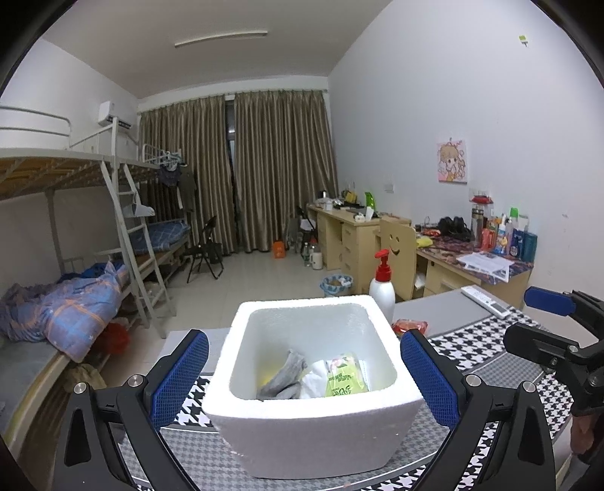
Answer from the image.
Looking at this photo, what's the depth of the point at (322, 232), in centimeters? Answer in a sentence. The camera sees the point at (322, 232) at a depth of 286 cm.
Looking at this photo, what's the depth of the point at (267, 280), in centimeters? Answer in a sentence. The camera sees the point at (267, 280) at a depth of 270 cm.
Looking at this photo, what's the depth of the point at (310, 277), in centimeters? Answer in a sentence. The camera sees the point at (310, 277) at a depth of 272 cm.
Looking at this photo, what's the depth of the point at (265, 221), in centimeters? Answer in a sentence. The camera sees the point at (265, 221) at a depth of 371 cm.
